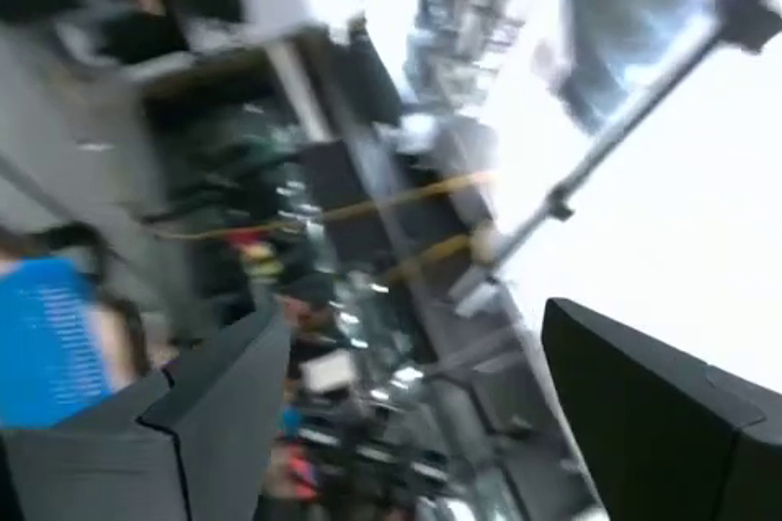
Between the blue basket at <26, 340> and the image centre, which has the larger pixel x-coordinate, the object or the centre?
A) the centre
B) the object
A
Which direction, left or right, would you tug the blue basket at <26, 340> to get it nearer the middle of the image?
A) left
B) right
B
